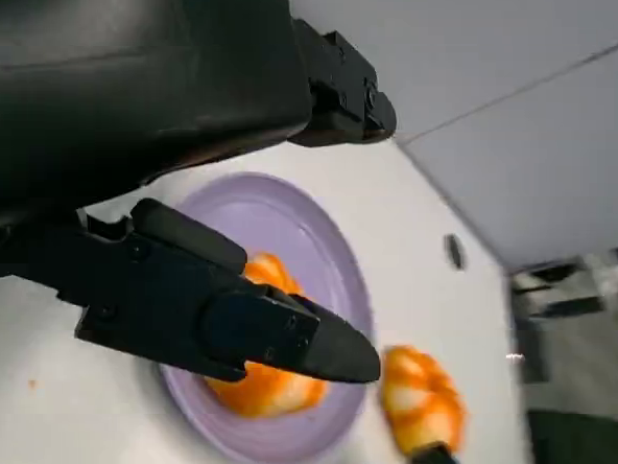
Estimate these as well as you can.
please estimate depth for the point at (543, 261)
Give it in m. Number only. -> 0.641
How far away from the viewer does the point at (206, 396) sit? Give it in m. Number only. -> 0.232
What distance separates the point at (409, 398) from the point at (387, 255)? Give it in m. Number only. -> 0.148
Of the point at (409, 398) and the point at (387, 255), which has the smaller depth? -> point at (409, 398)
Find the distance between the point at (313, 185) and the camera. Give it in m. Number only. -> 0.379
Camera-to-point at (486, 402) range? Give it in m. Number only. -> 0.496
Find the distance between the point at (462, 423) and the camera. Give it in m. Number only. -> 0.358
